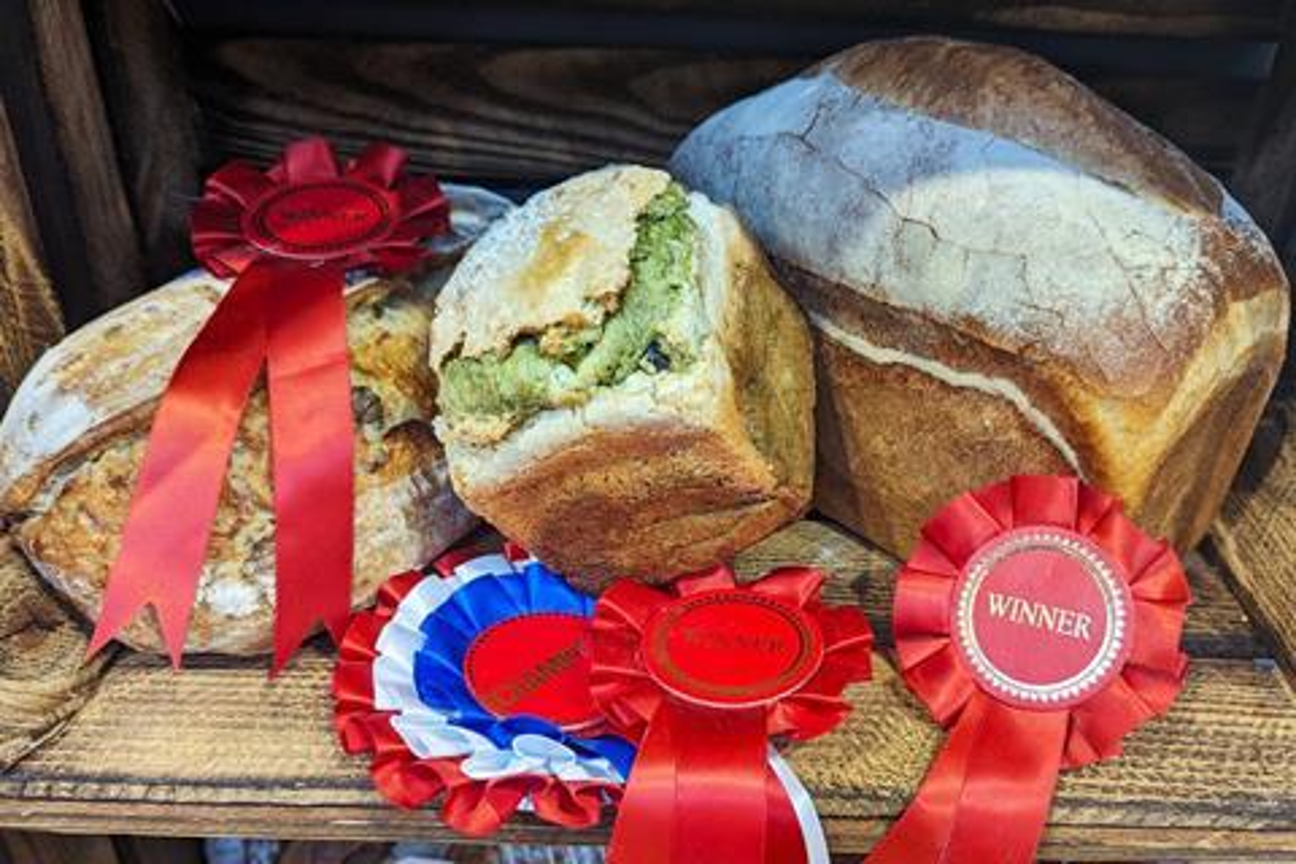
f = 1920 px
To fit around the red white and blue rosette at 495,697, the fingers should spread 3 in.
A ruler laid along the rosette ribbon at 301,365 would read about 7 in.
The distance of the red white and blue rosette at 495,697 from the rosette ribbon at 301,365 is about 5 in.
